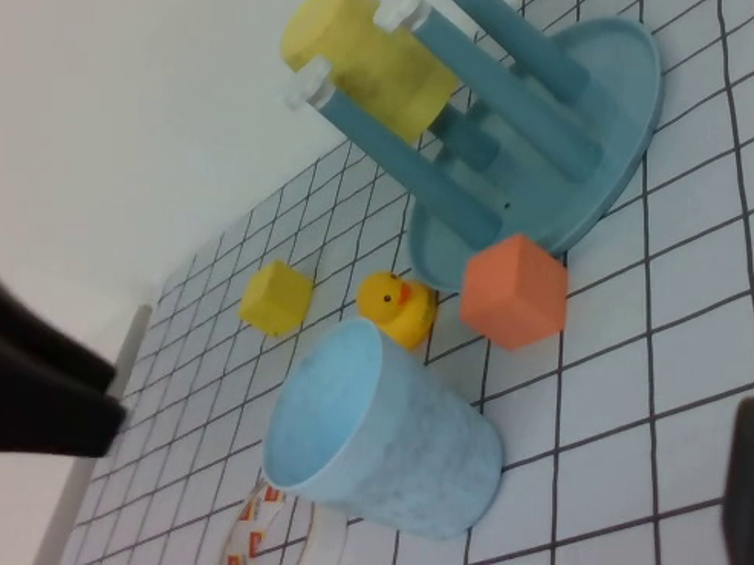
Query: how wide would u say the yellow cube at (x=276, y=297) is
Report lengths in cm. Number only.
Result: 4.3
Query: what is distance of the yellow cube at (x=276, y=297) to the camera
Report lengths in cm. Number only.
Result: 57.8
